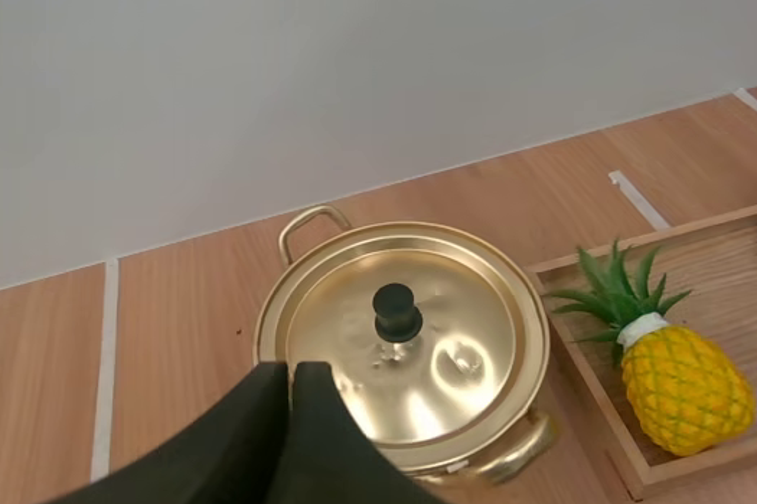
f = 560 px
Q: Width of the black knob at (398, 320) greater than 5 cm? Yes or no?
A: no
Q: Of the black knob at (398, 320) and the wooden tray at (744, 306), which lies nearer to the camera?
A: I'd say the black knob.
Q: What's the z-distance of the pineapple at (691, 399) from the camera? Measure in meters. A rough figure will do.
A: Looks like 0.29 m.
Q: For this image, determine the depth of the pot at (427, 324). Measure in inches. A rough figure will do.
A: It's roughly 13 in from the lens.
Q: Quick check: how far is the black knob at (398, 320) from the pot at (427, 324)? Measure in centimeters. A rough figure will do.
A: That's roughly 3 cm.
